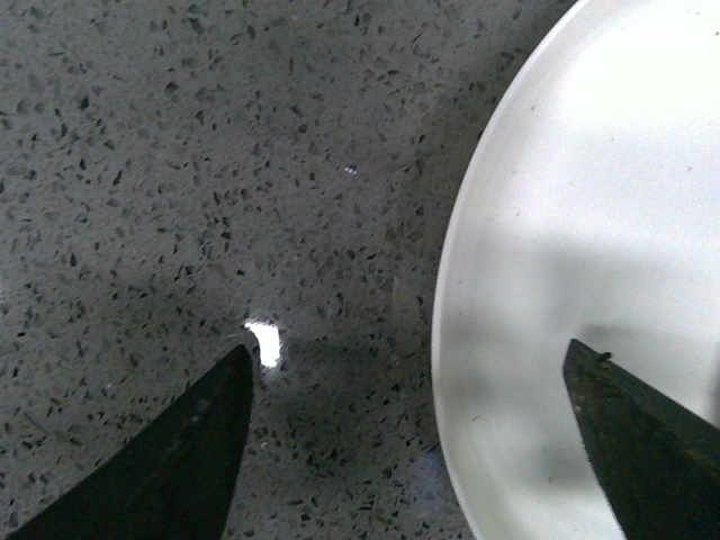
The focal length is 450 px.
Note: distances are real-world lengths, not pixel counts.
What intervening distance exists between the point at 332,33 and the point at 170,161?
0.151ft

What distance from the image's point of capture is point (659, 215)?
0.357ft

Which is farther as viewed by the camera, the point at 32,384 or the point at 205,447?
the point at 32,384

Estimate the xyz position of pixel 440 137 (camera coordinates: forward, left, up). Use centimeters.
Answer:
(10.4, -1.9, 3.2)

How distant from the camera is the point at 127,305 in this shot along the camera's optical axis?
99mm

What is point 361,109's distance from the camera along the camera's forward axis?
102 mm

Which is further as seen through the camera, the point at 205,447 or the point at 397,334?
the point at 397,334

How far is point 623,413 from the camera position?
8.0 cm

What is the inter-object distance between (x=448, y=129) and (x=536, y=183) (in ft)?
0.079

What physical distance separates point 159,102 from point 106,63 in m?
0.014

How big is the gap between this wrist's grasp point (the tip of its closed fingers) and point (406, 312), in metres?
0.011

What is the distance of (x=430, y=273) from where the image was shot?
10.5cm

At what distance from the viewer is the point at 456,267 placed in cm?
9.7

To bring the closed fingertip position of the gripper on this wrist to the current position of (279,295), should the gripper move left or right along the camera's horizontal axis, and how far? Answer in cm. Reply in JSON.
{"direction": "left", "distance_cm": 2.8}

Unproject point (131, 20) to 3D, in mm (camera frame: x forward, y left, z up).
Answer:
(96, 49, 55)

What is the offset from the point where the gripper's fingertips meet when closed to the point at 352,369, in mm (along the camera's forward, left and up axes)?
(3, 12, -3)

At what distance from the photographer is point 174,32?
3.82 inches

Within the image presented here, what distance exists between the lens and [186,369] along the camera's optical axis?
3.98 inches

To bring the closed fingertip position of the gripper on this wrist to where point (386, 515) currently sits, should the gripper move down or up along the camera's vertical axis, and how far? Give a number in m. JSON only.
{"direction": "down", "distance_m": 0.039}

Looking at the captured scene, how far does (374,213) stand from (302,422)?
2.02 inches

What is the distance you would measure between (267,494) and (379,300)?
5.2 centimetres

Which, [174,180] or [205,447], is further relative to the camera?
[174,180]

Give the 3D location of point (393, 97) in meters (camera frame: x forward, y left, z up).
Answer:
(0.103, -0.008, 0.041)

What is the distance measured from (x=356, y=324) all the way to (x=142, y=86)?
71 millimetres

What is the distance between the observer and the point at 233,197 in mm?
100
